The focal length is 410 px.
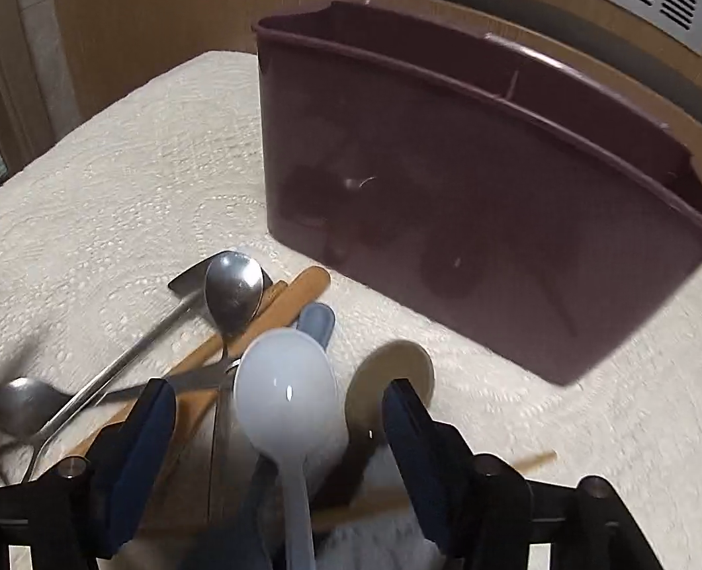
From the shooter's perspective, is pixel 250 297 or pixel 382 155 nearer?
pixel 382 155

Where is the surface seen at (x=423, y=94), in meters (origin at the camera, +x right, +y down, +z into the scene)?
(0.024, -0.056, 0.112)

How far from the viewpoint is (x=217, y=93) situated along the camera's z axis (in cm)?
29.5

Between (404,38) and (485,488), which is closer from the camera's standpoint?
(485,488)

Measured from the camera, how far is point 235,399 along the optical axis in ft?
0.402

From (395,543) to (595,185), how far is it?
131 mm

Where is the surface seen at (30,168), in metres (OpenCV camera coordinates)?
(-0.223, -0.084, 0.214)

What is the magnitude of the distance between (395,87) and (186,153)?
0.173 metres

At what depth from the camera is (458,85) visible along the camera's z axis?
0.105 metres

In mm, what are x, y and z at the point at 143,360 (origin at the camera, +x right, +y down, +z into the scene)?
(-83, 31, 148)

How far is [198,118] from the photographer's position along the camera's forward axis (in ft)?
0.876

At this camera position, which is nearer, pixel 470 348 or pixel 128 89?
pixel 470 348

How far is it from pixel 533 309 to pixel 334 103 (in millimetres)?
106

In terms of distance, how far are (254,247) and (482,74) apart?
0.453 ft

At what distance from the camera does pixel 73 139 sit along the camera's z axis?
23.9 centimetres

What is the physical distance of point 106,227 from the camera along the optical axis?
190 millimetres

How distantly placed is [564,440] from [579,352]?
0.039 meters

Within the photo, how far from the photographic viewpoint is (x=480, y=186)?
0.126 m

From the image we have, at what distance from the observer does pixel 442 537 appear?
0.236 ft

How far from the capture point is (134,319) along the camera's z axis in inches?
6.25

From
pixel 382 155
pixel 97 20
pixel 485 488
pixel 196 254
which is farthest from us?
pixel 97 20

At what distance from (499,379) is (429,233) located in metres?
0.073

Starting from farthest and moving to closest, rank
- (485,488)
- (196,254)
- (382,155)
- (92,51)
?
(92,51), (196,254), (382,155), (485,488)
